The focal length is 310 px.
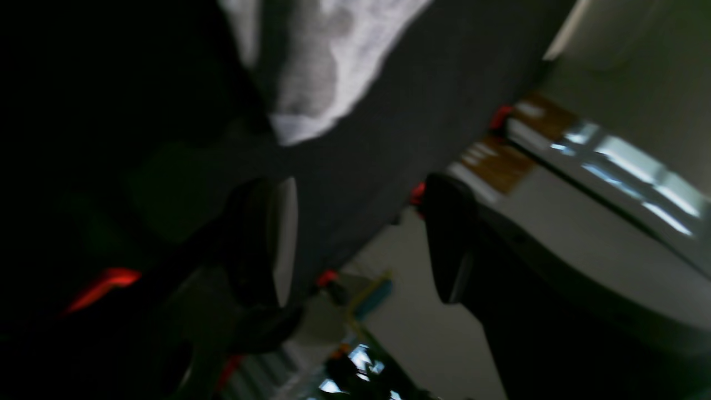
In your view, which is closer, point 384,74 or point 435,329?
point 384,74

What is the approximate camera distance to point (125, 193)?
14.7 centimetres

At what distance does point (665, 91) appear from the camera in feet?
1.713

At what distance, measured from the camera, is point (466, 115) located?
0.465 m

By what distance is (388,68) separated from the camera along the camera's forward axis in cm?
22.8

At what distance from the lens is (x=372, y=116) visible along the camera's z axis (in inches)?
10.43

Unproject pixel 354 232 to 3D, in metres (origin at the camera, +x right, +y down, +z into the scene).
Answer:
(-0.004, 0.049, 0.467)

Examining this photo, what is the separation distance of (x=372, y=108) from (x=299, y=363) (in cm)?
43.0

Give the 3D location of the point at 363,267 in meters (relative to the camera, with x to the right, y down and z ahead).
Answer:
(0.045, 0.428, 1.949)

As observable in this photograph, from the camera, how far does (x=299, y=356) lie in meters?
0.507

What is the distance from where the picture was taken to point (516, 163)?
176.7 centimetres

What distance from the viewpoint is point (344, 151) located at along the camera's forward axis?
0.891 feet

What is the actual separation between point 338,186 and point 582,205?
1.909 m

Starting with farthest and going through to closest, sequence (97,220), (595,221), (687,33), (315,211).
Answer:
(595,221), (687,33), (315,211), (97,220)

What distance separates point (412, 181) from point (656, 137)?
49.7cm

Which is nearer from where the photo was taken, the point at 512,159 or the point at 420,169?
the point at 420,169

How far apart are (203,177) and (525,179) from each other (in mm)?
1954

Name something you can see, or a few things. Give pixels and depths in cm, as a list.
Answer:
- matte black tabletop [388,139]: 32.1 cm
